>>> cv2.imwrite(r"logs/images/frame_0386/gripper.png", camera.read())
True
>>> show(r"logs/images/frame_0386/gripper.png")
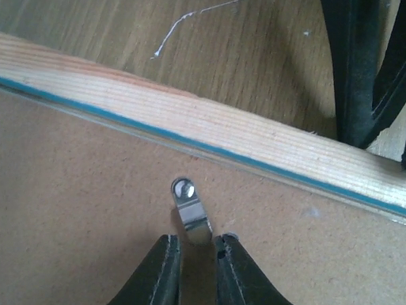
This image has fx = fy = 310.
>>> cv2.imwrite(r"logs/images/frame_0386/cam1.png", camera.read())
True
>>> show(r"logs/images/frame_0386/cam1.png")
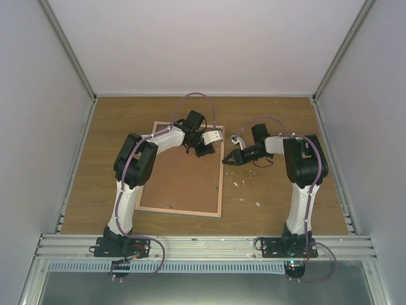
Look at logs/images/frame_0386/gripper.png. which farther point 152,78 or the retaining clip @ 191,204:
Point 152,78
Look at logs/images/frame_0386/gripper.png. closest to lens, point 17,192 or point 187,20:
Point 17,192
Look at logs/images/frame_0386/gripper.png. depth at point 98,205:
10cm
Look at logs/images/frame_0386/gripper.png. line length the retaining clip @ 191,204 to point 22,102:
7cm
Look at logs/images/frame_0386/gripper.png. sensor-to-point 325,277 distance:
10cm
